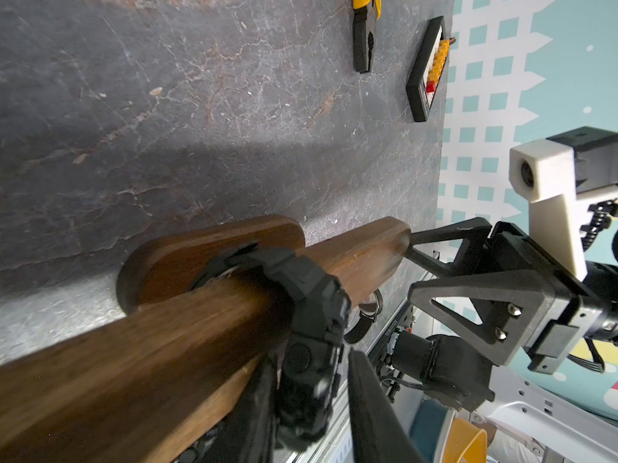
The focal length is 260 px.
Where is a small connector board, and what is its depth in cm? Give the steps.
Location: (422, 82)
Opposite edges: (412, 114), (443, 20)
Apparent size = sqrt((443 - 412)^2 + (114 - 20)^2) = 99 px
Actual size: about 14.9 cm
Distance = focal length * actual size / apparent size = 260 * 14.9 / 99 = 39.1 cm
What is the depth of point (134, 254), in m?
0.14
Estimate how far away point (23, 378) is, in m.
0.06
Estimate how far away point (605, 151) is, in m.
0.15
